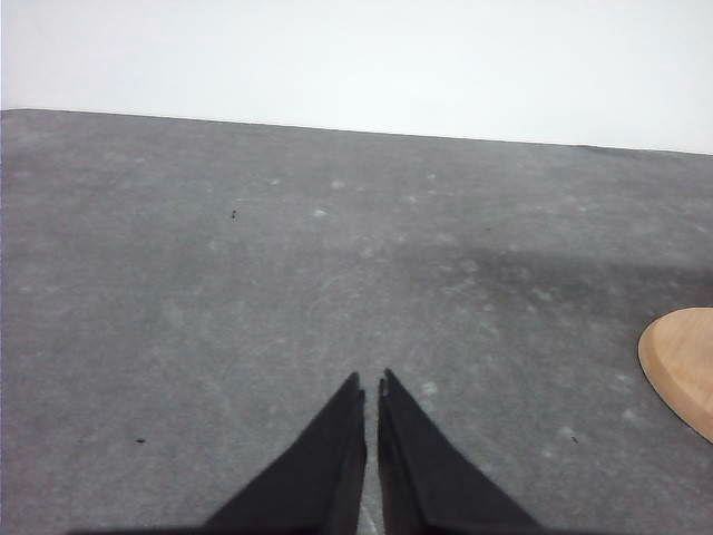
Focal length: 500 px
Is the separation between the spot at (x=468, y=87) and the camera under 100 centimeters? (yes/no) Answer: yes
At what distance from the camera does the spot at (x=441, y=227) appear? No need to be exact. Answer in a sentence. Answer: Along the camera's viewing axis, the spot at (x=441, y=227) is 48 centimeters out.
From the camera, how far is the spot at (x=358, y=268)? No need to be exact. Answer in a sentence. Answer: The spot at (x=358, y=268) appears at a camera distance of 41 centimeters.
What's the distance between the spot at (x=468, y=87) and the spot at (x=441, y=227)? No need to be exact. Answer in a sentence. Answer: In the real scene, the spot at (x=468, y=87) and the spot at (x=441, y=227) are separated by 31 centimeters, point to point.
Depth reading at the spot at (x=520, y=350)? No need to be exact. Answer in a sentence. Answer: In camera coordinates, the spot at (x=520, y=350) has a depth of 33 centimeters.
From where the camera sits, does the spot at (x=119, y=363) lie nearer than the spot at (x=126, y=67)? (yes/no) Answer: yes
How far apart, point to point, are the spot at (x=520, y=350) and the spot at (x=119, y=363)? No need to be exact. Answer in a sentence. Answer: The real-world distance between the spot at (x=520, y=350) and the spot at (x=119, y=363) is approximately 25 centimeters.
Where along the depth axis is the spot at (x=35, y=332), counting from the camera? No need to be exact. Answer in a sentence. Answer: In this image, the depth of the spot at (x=35, y=332) is roughly 31 centimeters.
